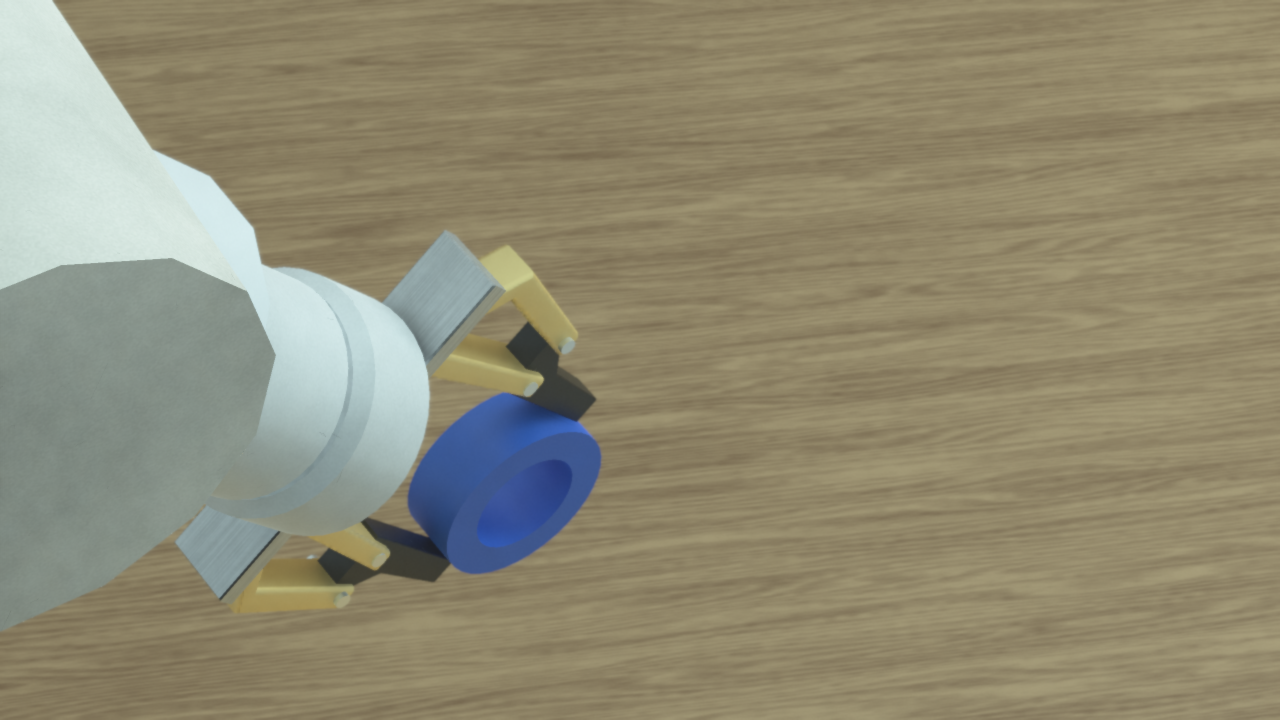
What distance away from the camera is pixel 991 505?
82.67 inches

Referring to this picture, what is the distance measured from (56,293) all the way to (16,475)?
5.1 centimetres

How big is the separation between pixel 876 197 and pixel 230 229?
1.632m

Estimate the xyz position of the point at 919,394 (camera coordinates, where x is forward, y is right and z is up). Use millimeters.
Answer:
(2156, 199, -25)

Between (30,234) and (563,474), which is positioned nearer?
(30,234)

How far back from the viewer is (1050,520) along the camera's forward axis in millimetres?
2096

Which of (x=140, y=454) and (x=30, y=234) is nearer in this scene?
(x=30, y=234)

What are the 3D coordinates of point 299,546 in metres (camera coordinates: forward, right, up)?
(2.037, -0.229, -0.125)

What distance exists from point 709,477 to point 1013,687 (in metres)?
0.257

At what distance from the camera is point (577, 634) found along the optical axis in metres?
2.010

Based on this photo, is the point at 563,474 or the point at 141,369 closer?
the point at 141,369

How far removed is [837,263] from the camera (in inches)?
87.63

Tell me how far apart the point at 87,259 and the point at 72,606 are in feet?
4.826

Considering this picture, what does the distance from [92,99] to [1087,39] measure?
1851 millimetres

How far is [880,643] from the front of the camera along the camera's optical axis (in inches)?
79.63

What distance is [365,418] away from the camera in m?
0.718

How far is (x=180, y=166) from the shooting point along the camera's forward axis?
668 millimetres

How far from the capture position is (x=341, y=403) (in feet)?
2.340

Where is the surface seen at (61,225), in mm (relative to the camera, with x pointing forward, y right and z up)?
(564, -108, 25)

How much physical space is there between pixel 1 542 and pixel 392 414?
13.9 centimetres

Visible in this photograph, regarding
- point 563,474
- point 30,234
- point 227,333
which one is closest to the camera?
point 30,234

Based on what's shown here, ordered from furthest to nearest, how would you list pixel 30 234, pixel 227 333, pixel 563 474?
pixel 563 474 → pixel 227 333 → pixel 30 234

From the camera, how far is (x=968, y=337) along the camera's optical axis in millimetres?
2191
